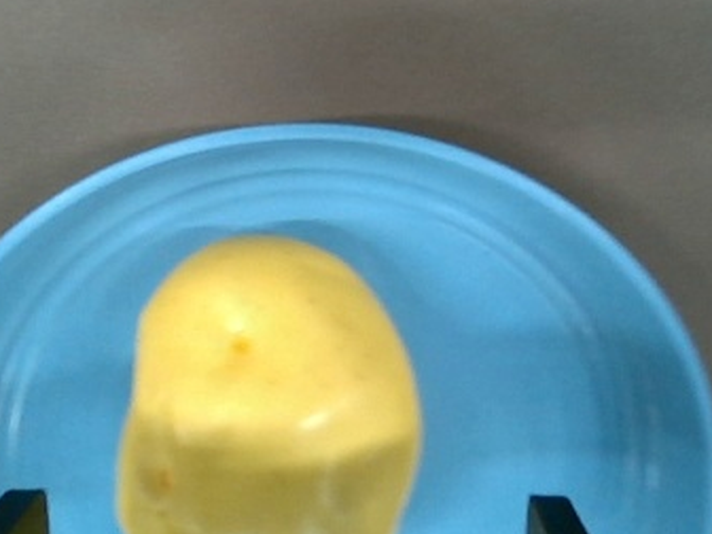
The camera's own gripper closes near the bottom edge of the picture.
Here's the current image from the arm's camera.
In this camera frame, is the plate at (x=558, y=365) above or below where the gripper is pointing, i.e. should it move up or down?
Up.
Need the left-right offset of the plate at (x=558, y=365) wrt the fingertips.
Right: 64 mm.
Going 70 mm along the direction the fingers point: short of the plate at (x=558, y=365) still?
Nope.
